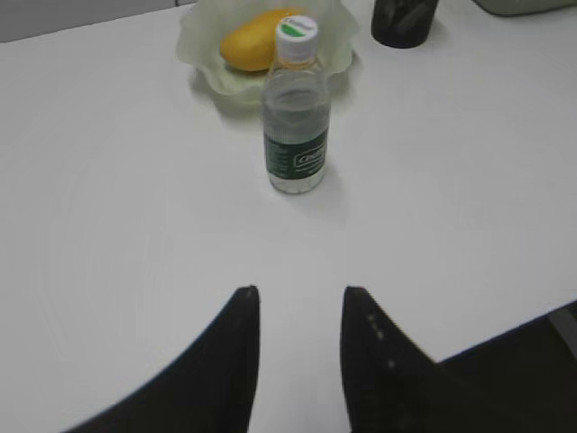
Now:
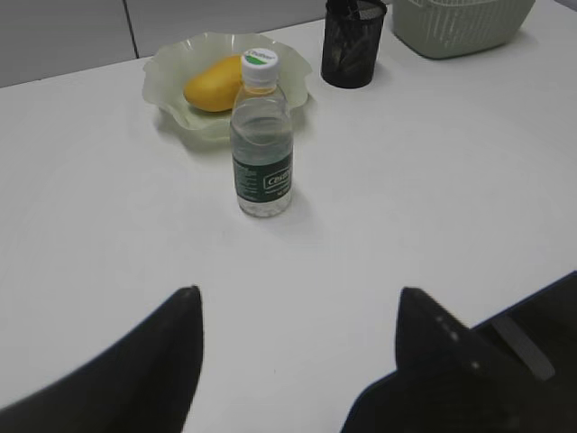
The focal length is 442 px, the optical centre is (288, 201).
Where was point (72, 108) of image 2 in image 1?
[107, 61]
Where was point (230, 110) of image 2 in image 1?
[266, 73]
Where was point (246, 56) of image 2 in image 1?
[282, 25]
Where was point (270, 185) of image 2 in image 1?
[300, 163]
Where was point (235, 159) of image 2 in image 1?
[266, 135]
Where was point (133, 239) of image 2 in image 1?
[161, 209]
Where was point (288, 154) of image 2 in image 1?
[323, 132]
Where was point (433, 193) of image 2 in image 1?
[482, 178]
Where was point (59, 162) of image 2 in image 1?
[92, 121]
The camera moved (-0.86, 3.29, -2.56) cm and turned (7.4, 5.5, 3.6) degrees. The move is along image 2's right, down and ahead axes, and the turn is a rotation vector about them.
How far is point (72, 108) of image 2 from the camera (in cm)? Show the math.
In image 1: (107, 61)
Lens distortion: small
Without the rotation = (107, 61) rotated by (-7.4, -5.5, -3.6) degrees = (55, 130)
Parallax in y = 130 - 108 = 22 px
Pixels from centre = 130 - 201 = -71 px
Depth = (focal length × move down - pixels from centre × move ahead) / parallax = (442 × 3.29 - (-71) × (-2.56)) / 22 = (1454.18 - 181.76) / 22 = 1272.42 / 22 = 57.8 cm
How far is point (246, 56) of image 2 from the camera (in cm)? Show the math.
In image 1: (282, 25)
Lens distortion: small
Without the rotation = (282, 25) rotated by (-7.4, -5.5, -3.6) degrees = (232, 89)
Parallax in y = 89 - 56 = 33 px
Pixels from centre = 89 - 201 = -112 px
Depth = (focal length × move down - pixels from centre × move ahead) / parallax = (442 × 3.29 - (-112) × (-2.56)) / 33 = (1454.18 - 286.72) / 33 = 1167.46 / 33 = 35.4 cm
